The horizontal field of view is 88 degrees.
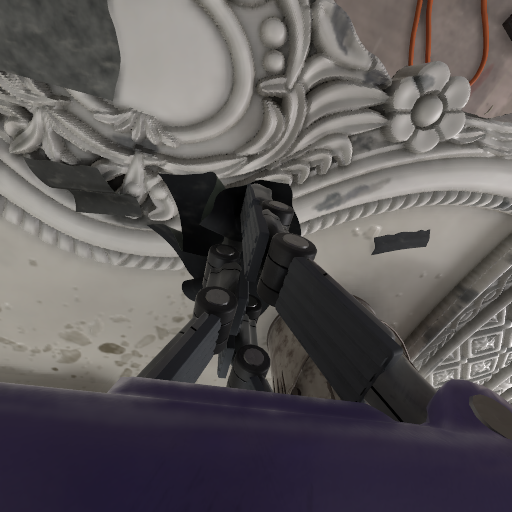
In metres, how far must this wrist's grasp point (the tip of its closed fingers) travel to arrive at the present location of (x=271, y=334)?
0.29

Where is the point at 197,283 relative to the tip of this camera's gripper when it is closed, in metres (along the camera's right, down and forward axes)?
(-0.024, 0.016, 0.006)

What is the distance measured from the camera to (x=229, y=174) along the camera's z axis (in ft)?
0.91

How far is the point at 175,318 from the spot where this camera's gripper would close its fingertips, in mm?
294

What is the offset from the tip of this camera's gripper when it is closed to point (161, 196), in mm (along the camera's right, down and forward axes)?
(-91, -63, 134)

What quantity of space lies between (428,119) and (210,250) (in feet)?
0.88

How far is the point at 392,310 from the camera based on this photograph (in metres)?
0.43

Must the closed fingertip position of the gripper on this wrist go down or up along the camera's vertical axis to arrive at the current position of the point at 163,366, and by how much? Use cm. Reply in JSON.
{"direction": "down", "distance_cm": 2.7}

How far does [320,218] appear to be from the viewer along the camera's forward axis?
32.2 cm

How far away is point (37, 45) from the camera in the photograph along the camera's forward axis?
0.21m

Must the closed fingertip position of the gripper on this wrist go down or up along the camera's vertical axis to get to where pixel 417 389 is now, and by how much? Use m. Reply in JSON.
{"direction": "down", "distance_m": 0.026}

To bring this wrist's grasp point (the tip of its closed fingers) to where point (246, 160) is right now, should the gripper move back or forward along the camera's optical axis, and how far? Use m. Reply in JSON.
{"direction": "forward", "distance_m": 0.128}

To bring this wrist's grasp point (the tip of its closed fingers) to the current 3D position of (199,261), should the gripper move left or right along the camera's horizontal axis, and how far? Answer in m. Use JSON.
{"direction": "left", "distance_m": 0.029}

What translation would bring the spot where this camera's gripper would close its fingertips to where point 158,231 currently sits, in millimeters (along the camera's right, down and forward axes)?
(-54, -16, 24)

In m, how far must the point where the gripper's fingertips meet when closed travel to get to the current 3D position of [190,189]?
0.05

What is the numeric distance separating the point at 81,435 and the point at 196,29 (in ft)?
0.93

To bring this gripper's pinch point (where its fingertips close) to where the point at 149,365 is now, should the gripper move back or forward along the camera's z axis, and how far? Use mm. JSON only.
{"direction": "back", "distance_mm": 76}

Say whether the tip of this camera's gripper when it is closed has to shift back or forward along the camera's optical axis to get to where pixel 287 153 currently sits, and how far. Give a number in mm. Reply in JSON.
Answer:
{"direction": "forward", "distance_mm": 126}

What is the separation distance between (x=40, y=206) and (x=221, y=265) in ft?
0.90

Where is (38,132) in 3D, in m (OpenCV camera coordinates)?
(-0.202, -0.115, 0.245)
